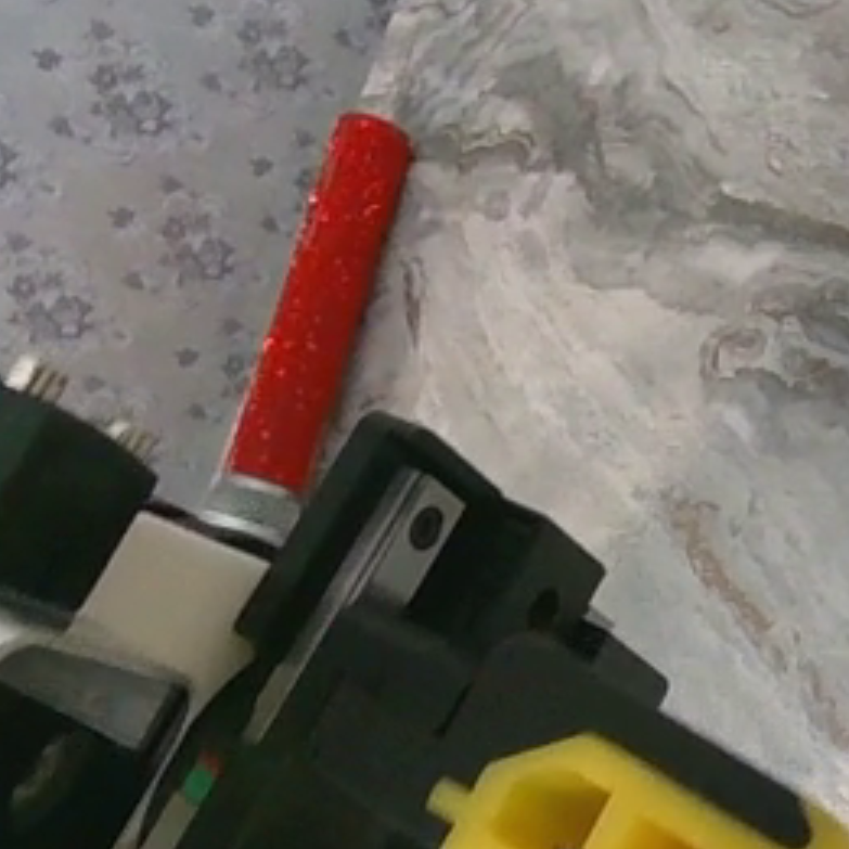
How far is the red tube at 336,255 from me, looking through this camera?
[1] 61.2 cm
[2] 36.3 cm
[1] 61.2 cm
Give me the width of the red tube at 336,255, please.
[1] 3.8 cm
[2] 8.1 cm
[1] 3.8 cm
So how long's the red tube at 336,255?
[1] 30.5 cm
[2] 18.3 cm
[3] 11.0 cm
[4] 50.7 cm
[2] 18.3 cm
